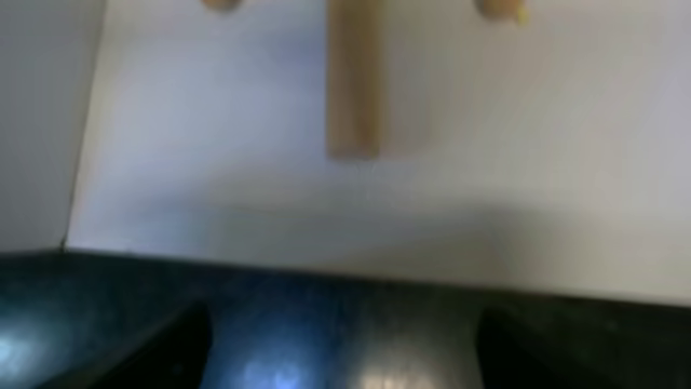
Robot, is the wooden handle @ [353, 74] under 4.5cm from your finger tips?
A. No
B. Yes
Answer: A. No
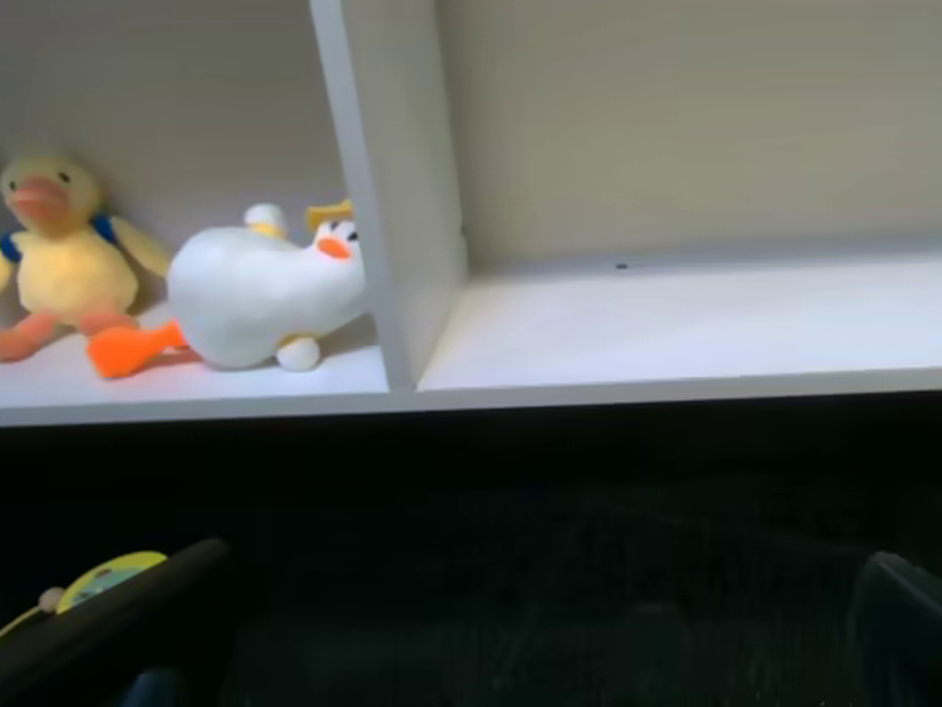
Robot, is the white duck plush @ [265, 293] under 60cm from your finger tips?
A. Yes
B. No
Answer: A. Yes
